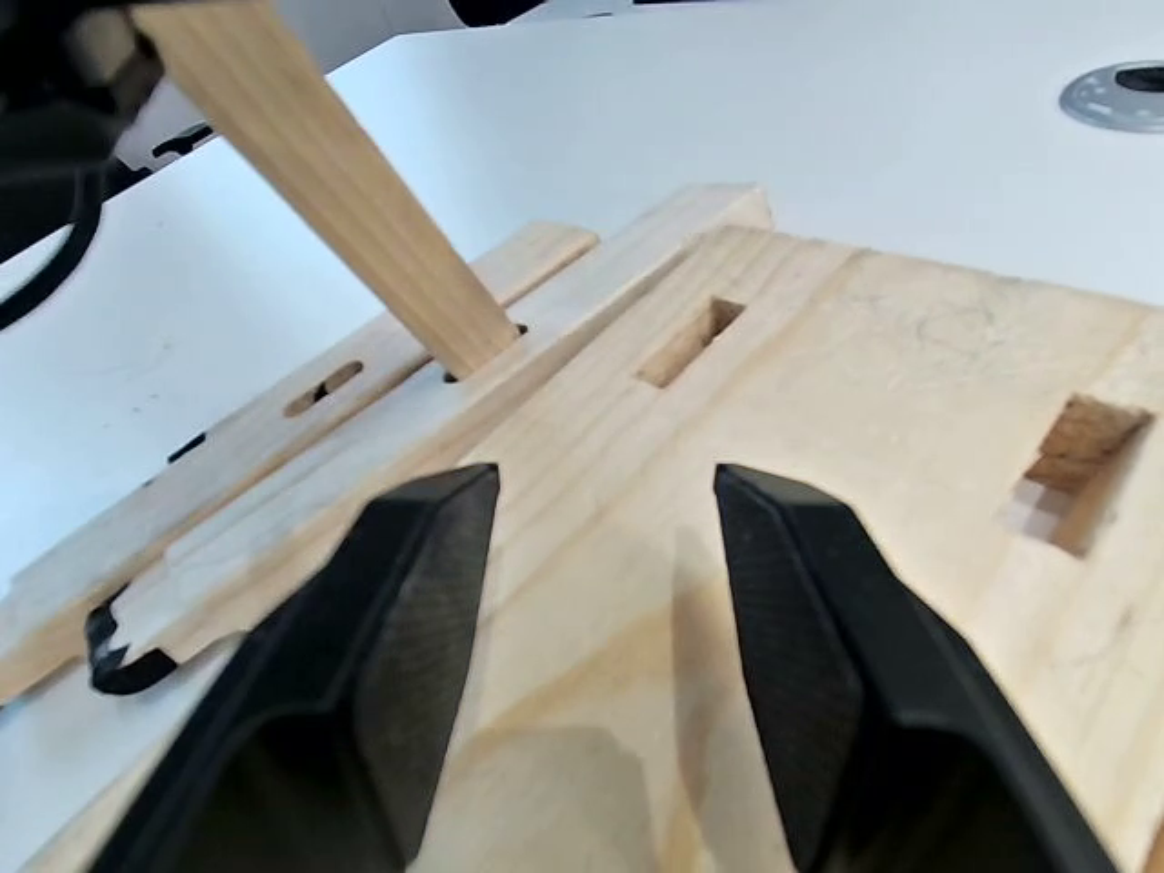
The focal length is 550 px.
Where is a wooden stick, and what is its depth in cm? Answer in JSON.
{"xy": [257, 82], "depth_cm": 10.4}
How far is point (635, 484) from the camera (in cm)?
11.8
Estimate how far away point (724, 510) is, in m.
0.093
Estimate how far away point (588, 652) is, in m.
0.097
